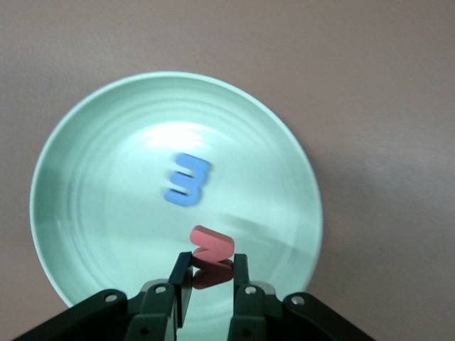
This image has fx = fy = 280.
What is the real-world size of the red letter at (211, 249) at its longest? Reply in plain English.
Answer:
I'd say 31mm.
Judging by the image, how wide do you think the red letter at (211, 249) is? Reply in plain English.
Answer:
Around 21mm, I'd say.
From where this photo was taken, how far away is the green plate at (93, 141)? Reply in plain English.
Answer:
196mm from the camera.
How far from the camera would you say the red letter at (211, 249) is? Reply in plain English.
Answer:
The red letter at (211, 249) sits about 149mm away.
